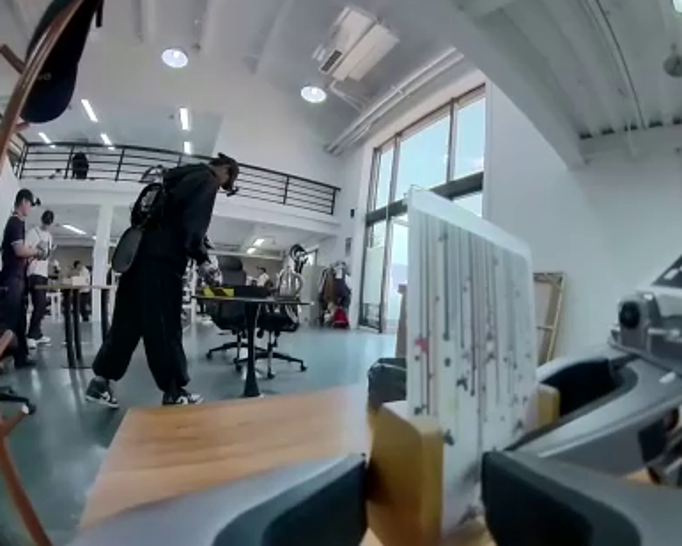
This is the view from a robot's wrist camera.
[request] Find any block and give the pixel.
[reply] (411, 490)
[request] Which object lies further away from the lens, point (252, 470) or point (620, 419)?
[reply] Point (252, 470).
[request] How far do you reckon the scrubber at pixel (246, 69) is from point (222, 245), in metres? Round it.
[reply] Can't see any scrubber.
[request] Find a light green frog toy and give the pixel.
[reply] Not in frame.
